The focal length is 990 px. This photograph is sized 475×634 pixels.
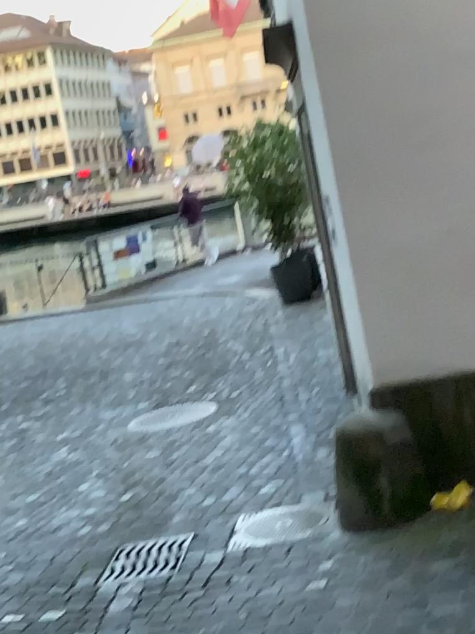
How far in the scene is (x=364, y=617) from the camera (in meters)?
3.58

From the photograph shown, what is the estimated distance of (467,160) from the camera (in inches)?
179

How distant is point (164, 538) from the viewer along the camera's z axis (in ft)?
16.8

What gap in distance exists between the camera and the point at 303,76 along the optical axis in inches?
181

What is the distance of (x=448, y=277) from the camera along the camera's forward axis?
4665 millimetres

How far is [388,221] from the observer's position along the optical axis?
4640mm

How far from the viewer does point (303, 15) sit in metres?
4.49

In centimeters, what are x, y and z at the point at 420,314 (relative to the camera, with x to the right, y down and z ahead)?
(87, -1, 471)

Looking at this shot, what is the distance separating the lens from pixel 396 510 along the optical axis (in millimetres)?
4519

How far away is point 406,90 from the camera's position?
4504 mm
